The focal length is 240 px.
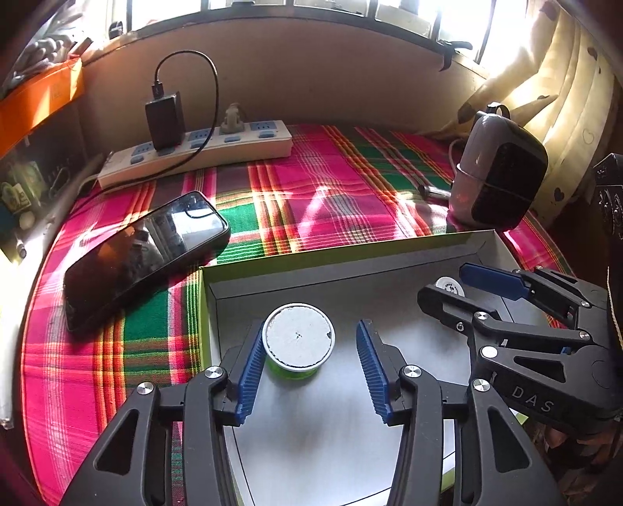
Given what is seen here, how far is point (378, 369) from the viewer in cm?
8.1

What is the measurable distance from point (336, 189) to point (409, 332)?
0.16 m

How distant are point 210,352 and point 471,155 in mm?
265

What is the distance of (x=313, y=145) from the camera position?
0.30m

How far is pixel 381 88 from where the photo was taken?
0.34 meters

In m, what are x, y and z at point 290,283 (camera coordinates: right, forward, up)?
(-0.014, 0.152, -0.012)

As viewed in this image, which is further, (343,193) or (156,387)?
(343,193)

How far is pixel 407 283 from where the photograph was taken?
170 millimetres

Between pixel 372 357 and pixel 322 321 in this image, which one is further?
pixel 322 321

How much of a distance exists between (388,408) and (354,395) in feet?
0.20

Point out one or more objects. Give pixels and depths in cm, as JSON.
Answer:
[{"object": "black phone", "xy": [144, 253], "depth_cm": 15.1}, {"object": "power strip", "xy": [220, 153], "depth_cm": 23.8}, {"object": "white lid", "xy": [299, 337], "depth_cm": 10.7}]

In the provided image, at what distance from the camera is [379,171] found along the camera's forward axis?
0.28 meters

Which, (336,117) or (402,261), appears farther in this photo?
(336,117)

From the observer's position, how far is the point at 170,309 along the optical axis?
13.9 cm

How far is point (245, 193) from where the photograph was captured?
0.22 m

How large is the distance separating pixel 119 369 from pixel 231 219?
0.485 feet

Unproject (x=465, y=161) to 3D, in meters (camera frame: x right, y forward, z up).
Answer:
(0.154, 0.189, 0.104)

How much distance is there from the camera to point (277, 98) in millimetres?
333
